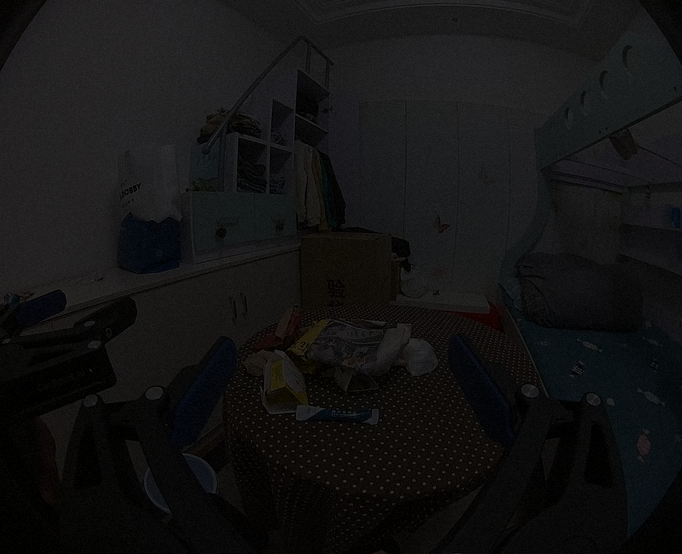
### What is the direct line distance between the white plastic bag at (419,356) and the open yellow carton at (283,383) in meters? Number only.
0.221

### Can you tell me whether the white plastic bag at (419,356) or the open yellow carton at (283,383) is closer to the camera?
open yellow carton

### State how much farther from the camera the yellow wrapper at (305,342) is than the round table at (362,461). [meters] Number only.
0.173

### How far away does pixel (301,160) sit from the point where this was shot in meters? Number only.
1.540

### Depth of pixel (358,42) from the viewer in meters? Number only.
1.726

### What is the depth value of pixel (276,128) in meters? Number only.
1.497

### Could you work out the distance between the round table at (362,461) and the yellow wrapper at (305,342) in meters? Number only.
0.209

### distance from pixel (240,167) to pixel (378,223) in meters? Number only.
1.120

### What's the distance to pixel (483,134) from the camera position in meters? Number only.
1.520

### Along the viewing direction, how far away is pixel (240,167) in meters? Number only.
1.147

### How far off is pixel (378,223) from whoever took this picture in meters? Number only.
1.944

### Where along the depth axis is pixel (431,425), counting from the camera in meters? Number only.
0.268

